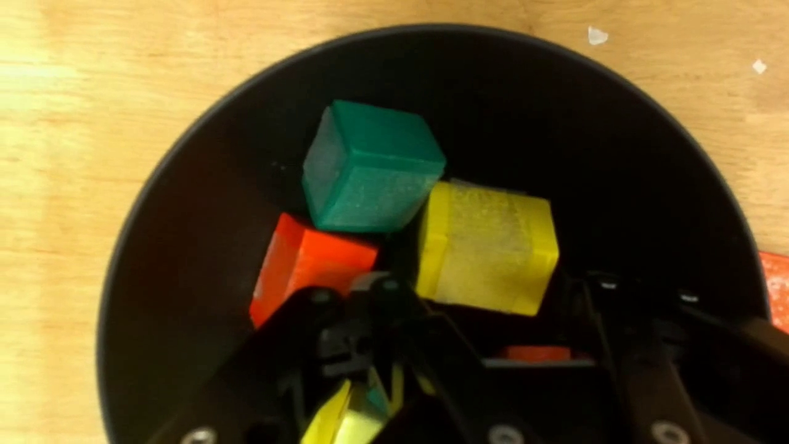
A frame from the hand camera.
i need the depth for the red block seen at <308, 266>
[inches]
5.3
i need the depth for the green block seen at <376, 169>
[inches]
4.9
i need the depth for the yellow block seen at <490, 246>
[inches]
5.4
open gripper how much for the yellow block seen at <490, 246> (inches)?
1.7
